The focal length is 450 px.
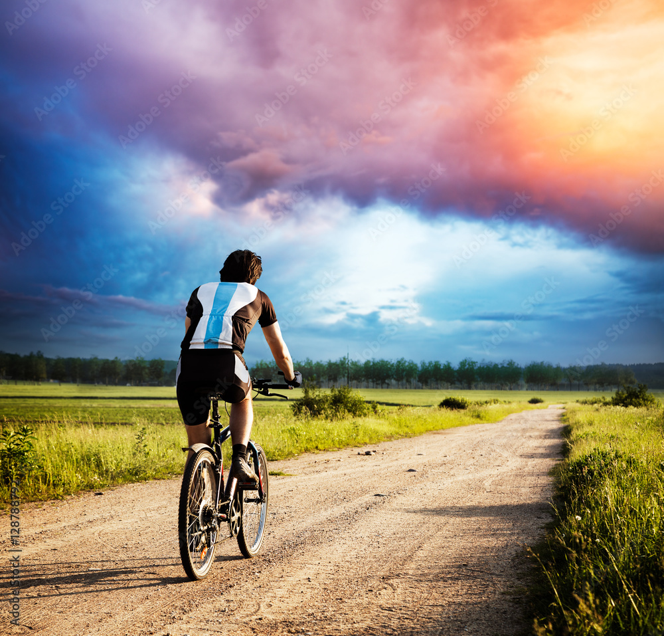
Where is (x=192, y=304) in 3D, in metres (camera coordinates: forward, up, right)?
(3.86, 0.12, -1.20)

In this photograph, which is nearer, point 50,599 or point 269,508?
point 50,599

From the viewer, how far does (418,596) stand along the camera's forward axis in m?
3.51

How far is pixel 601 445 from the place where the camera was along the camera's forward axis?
9.73 meters

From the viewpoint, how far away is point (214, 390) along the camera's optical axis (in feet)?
11.9

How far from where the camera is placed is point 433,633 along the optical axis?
9.69 ft

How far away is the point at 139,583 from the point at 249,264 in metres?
2.89

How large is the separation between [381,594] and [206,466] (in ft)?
5.71

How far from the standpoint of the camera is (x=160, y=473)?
9.05m

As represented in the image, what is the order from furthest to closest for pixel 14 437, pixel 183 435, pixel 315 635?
pixel 183 435, pixel 14 437, pixel 315 635

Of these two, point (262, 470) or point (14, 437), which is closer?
point (262, 470)

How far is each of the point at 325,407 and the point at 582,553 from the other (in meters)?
19.9

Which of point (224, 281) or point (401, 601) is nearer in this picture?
point (401, 601)

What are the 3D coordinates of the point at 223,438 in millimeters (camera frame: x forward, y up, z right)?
(4055, -1082, -978)

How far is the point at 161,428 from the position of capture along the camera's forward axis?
20.1 metres

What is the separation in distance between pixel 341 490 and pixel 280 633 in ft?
16.1

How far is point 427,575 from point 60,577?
3.20 m

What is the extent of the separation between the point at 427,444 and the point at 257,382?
1275 cm

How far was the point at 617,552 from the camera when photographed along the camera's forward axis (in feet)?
11.5

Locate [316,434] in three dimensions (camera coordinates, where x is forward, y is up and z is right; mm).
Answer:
(14758, -3830, -511)

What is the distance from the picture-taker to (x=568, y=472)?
816 centimetres

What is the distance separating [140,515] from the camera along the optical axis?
19.9ft

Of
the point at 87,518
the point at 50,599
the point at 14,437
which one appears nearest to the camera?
the point at 50,599
